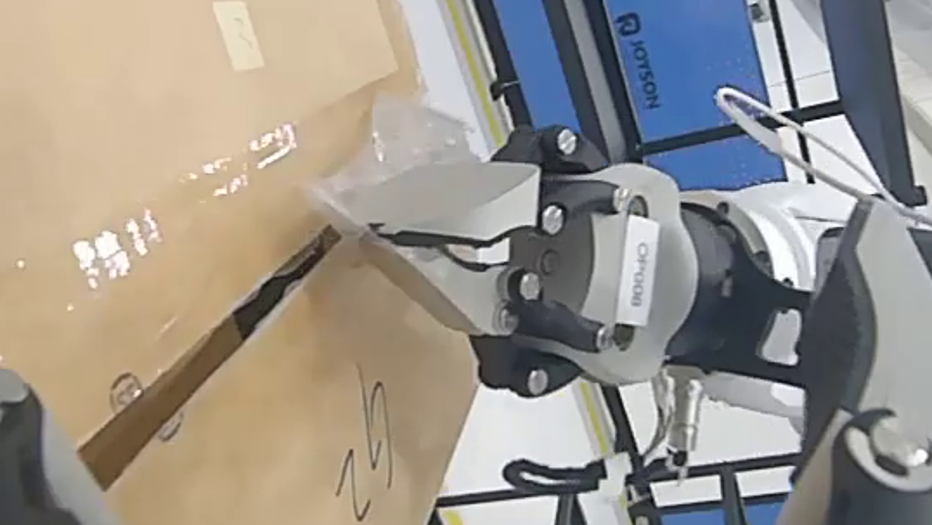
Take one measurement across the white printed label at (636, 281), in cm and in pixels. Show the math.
True size ~ 3.6 cm
Edge pixels: (632, 325), (643, 216)
Apparent size = sqrt((643 - 632)**2 + (325 - 216)**2) = 110 px
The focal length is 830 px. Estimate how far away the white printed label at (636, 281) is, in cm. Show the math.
Distance = focal length * true size / apparent size = 830 * 3.6 / 110 = 27.2 cm
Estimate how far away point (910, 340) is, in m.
0.093
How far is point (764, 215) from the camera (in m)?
0.317
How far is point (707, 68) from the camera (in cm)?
310.2
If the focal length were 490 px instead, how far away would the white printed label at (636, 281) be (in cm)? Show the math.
Distance = focal length * true size / apparent size = 490 * 3.6 / 110 = 16.0 cm
